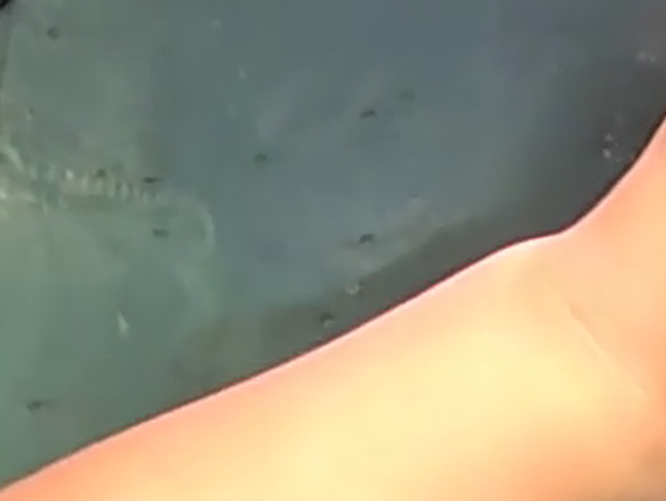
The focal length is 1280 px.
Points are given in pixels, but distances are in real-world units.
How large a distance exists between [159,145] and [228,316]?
0.041 m

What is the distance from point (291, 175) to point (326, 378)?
6.4 cm

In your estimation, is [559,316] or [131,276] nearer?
[559,316]

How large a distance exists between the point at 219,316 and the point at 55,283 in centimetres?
3.7

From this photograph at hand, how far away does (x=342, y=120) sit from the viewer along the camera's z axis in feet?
0.934

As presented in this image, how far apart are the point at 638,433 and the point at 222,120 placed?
0.115 m

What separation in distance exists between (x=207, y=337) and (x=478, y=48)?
0.088m

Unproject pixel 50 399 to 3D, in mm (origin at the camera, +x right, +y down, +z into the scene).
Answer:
(-63, 33, 283)

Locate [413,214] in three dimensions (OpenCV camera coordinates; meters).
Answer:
(0.018, -0.008, 0.287)

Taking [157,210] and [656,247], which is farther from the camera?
[157,210]

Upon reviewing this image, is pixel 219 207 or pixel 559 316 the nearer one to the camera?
pixel 559 316

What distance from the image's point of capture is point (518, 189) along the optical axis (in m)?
0.288

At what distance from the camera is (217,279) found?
285 mm

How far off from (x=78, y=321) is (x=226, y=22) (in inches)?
2.91

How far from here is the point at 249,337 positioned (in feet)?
0.942

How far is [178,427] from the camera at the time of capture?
0.237 meters

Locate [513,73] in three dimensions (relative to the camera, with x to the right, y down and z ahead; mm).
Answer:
(40, -39, 286)

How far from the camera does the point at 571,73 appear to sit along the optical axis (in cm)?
28.8

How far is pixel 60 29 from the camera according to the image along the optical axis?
27.9 cm

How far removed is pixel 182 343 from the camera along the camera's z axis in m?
0.286

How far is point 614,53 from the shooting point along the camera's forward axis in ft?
0.948
